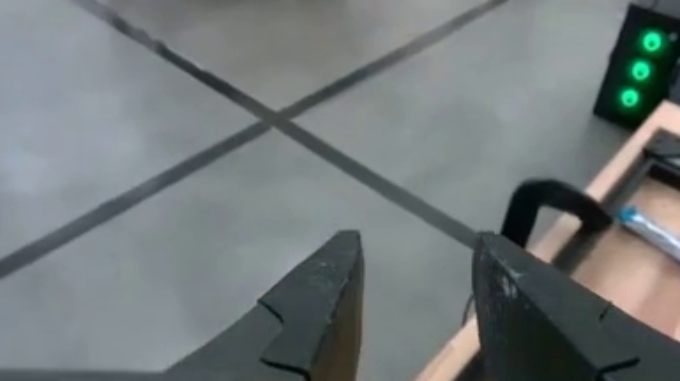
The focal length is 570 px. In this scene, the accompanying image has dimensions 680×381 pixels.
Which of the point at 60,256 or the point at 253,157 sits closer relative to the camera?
the point at 60,256

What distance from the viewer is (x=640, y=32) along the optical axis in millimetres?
1971

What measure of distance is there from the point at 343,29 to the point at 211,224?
1476 mm

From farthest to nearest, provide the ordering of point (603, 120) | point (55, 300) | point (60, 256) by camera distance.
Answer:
point (603, 120) > point (60, 256) > point (55, 300)

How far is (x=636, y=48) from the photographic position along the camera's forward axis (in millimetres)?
2011

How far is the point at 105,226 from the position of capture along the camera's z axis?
183.1 cm

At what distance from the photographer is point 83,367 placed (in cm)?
145.7

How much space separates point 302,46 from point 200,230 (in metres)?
1.273

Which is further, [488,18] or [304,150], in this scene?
[488,18]

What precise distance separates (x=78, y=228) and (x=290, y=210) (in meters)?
0.656

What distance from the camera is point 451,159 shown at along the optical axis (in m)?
2.112

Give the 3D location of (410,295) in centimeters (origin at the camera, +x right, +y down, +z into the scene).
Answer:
(20.3, 29.7, 163.3)

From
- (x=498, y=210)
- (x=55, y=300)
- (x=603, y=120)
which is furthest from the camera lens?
(x=603, y=120)

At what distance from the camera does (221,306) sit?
160.4 cm

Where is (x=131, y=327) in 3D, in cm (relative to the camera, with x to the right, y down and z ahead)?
(-54.4, 35.7, 154.8)

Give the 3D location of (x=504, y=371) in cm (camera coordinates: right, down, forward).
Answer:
(2.5, 2.7, 8.7)

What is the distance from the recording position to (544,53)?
273.9 centimetres

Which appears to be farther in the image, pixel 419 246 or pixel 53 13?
pixel 53 13

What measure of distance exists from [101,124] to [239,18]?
3.394ft

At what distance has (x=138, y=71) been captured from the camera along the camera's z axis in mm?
2550

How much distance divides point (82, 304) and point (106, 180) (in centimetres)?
52.5

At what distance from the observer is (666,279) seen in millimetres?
538

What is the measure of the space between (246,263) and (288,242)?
14.6 centimetres
